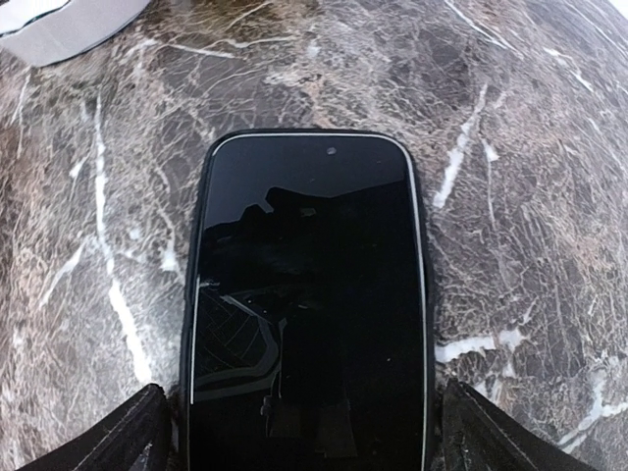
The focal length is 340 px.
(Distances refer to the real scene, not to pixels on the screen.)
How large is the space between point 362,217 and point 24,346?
14.7 cm

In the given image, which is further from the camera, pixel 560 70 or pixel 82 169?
pixel 560 70

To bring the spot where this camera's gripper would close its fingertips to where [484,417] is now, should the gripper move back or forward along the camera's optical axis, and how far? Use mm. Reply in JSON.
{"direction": "back", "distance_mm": 21}

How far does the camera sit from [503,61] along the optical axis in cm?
15.4

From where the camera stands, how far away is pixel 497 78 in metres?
0.148

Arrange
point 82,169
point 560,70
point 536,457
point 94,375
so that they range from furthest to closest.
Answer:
point 560,70
point 82,169
point 94,375
point 536,457

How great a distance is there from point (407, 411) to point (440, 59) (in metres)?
0.165

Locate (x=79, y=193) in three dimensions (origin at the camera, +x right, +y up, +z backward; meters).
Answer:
(-0.100, 0.019, -0.125)

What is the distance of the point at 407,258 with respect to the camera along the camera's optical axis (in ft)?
0.352

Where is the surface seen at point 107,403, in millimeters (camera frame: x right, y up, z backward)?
(-71, -60, -96)

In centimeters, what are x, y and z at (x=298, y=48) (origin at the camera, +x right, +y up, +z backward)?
(-0.3, 9.5, -15.3)

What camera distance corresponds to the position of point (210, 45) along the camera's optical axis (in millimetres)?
156

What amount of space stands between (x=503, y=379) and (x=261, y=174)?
0.375 feet

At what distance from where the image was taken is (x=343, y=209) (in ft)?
0.371

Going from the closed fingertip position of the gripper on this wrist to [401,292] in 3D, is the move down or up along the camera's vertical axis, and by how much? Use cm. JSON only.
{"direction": "up", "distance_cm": 3.4}

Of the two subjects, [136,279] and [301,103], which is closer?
[136,279]

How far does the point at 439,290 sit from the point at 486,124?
0.085 meters

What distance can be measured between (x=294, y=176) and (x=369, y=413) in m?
0.083

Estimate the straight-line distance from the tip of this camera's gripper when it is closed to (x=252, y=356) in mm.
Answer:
23

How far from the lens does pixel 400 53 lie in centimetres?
15.2

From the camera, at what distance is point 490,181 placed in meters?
0.125

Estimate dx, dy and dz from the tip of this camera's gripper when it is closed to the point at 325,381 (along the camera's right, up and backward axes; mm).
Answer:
(6, 8, -2)

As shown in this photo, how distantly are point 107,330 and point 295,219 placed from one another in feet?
0.263

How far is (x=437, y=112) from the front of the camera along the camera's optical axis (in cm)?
13.7

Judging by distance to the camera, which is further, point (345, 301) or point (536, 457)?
point (345, 301)

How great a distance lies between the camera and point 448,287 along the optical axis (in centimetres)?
11.0

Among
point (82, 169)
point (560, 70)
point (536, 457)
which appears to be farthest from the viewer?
point (560, 70)
